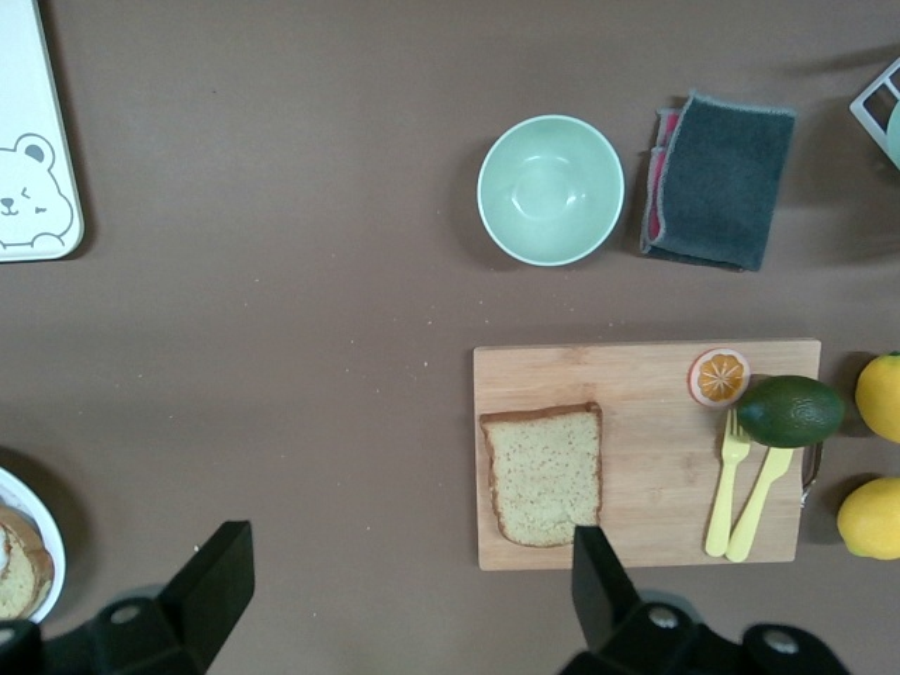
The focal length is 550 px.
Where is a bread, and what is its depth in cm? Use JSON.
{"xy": [542, 450], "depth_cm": 52.2}
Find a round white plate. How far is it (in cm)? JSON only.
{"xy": [17, 495], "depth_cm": 55.5}
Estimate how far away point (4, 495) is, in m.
0.560
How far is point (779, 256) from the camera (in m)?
0.505
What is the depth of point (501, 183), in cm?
47.4
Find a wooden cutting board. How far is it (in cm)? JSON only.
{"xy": [661, 436], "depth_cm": 53.1}
